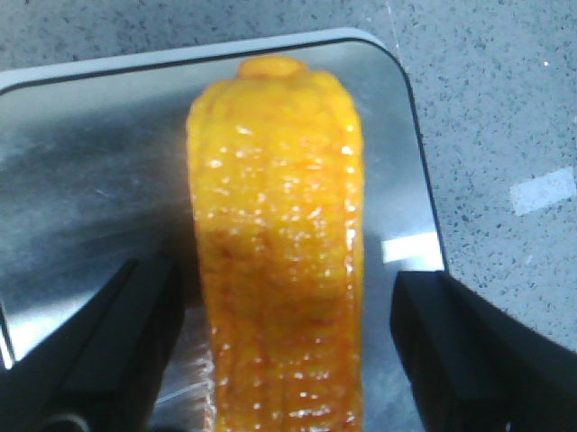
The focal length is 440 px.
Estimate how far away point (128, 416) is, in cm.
7.7
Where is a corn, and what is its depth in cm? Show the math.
Pixel: (275, 144)
Opposite edges: (198, 247), (362, 241)
Apparent size = sqrt((362 - 198)^2 + (247 - 241)^2) = 164 px
Physical size: about 3.8 cm
Depth = focal length * physical size / apparent size = 440 * 3.8 / 164 = 10.2 cm
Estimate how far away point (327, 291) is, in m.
0.100
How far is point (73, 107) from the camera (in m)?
0.122
